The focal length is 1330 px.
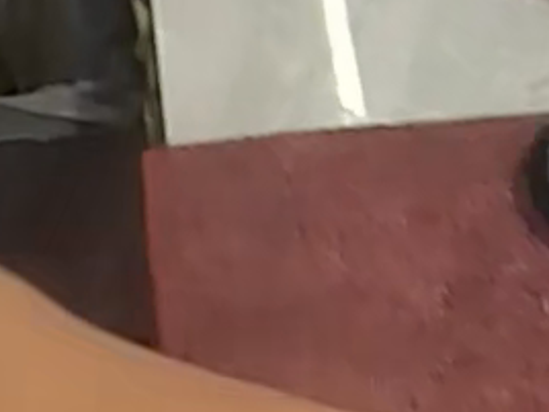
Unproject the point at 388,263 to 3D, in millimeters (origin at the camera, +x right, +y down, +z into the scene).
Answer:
(27, 13, 314)

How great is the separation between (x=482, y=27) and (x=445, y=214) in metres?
0.06

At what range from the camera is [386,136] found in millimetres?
329

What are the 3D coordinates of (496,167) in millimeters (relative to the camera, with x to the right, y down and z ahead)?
(54, -10, 326)

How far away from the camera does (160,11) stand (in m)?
0.35

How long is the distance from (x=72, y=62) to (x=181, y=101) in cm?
14.0

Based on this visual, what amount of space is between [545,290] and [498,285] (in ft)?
0.04

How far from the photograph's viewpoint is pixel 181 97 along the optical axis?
1.122 ft

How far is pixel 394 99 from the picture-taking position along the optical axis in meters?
0.34

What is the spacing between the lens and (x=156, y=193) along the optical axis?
12.63 inches

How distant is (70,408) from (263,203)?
127 mm

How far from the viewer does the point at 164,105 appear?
1.120 ft

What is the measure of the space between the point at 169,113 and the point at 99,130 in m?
0.11

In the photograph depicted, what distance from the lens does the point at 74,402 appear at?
198 mm

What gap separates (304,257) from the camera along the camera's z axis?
31.3 cm

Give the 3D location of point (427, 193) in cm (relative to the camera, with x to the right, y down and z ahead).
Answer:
(3.7, -0.3, 32.1)

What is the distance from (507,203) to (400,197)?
26 mm

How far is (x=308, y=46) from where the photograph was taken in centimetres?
35.0
